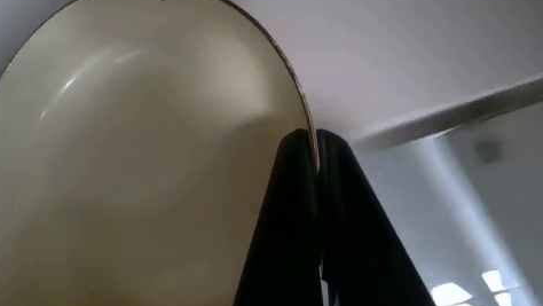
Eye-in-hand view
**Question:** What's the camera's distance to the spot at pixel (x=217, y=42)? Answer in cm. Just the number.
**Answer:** 15.2

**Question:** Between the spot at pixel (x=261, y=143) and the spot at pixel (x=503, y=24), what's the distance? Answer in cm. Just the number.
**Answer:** 12.3

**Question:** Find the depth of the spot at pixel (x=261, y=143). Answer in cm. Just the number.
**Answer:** 14.9

